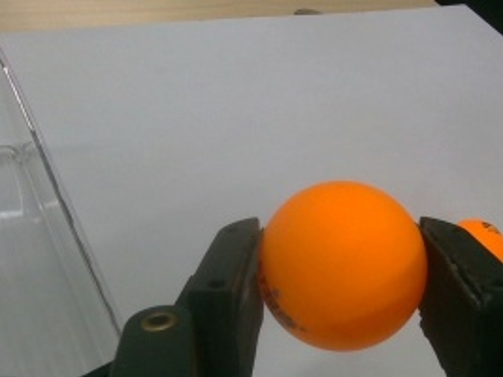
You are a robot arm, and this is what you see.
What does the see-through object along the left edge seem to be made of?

Clear plastic

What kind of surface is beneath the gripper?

It is a flat, plain, pale grey or white surface.

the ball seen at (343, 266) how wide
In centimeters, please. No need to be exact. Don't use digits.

three centimetres

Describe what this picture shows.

A black gripper holds an orange ball above a pale surface, with another orange ball partly visible at the right and a clear container at the left.

